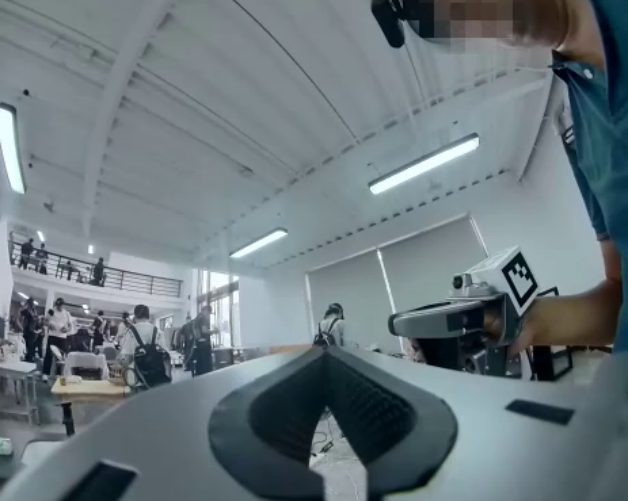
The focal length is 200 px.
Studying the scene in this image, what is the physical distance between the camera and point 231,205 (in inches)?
98.29

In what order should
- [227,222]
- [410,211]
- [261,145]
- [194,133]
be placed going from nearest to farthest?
1. [194,133]
2. [261,145]
3. [227,222]
4. [410,211]

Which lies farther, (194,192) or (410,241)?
(410,241)

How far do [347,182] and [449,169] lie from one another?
55.84 inches

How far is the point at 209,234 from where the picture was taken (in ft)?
10.26

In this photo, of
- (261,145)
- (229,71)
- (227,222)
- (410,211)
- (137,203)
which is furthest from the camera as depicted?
(410,211)

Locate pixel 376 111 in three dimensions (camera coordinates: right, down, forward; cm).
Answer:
(53.4, -119.8, 150.8)

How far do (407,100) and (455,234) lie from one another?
242.5 centimetres

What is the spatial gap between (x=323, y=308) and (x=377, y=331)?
47.13 inches

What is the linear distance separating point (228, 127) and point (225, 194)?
3.057ft

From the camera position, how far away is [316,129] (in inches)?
64.79

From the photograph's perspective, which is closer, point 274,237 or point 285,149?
point 285,149

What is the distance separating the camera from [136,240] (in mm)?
2809

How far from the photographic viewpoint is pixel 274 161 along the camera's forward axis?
194.4 cm

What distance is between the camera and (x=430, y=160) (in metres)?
1.62

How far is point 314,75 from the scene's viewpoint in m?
1.18

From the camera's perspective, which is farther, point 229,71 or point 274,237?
point 274,237

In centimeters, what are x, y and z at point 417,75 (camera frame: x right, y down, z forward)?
(79.9, -136.7, 118.2)

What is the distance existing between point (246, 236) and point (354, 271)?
2109 mm

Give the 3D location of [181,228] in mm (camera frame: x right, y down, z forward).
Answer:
(-2021, -328, 2800)

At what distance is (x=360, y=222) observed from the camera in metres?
3.49

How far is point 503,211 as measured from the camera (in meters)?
2.48

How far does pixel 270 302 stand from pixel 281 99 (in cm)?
433.4
